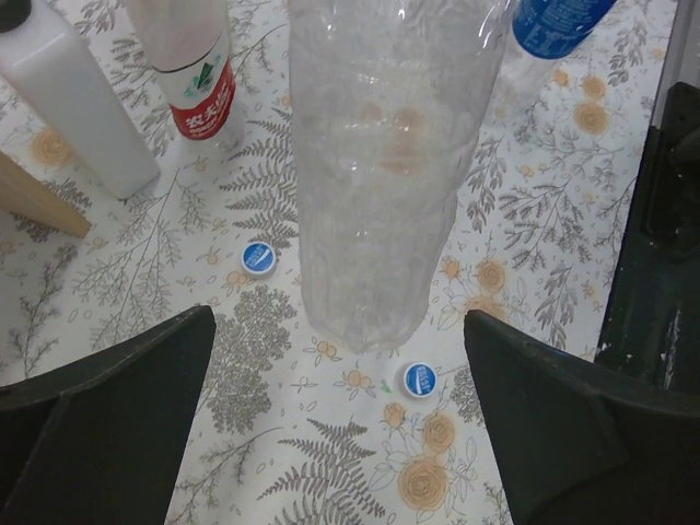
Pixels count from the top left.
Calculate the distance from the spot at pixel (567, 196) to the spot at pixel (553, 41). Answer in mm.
156 mm
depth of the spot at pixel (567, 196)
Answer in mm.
427 mm
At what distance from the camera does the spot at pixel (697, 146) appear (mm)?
421 mm
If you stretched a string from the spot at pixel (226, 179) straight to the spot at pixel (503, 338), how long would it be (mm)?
325 mm
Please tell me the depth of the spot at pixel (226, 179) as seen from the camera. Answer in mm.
388 mm
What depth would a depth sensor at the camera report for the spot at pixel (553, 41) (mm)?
329 mm
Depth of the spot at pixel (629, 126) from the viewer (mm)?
461 mm
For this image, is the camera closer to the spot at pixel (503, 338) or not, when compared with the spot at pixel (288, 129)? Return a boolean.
True
